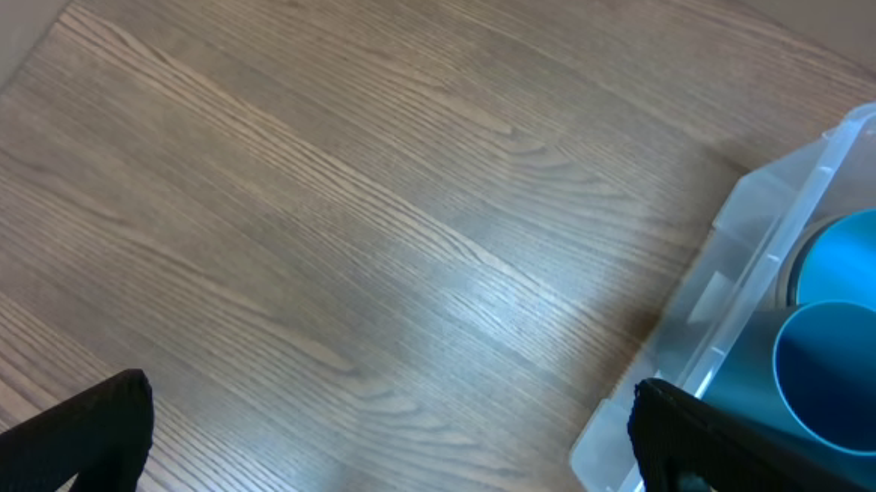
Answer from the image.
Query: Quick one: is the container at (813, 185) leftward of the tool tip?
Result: no
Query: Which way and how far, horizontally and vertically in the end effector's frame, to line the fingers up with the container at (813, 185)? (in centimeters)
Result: 30.8 cm right / 6.0 cm down
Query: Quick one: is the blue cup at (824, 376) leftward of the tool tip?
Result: no
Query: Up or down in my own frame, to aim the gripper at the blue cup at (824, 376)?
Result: down
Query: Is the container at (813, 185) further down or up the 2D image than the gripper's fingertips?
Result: up
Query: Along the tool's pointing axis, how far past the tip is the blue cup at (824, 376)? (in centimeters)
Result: 20.7 cm
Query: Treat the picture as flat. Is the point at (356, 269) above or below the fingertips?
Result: above
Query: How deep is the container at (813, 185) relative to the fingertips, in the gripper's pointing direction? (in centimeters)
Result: 26.3 cm
